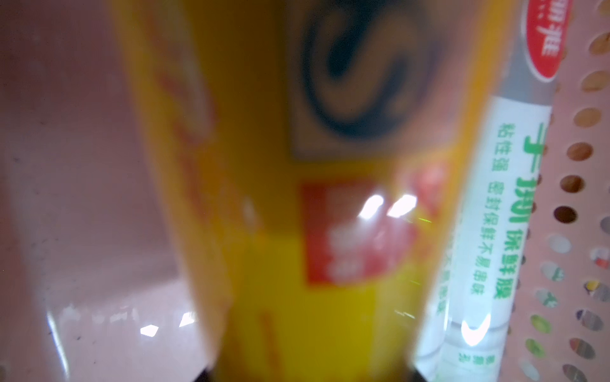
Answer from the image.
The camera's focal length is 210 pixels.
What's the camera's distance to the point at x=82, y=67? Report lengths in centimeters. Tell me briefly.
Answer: Close to 7.7 centimeters.
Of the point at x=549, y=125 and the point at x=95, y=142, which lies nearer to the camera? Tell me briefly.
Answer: The point at x=95, y=142, by the look of it.
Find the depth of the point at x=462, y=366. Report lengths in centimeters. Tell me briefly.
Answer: Looks like 11.4 centimeters.
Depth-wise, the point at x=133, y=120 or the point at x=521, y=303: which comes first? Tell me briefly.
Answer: Going with the point at x=133, y=120.
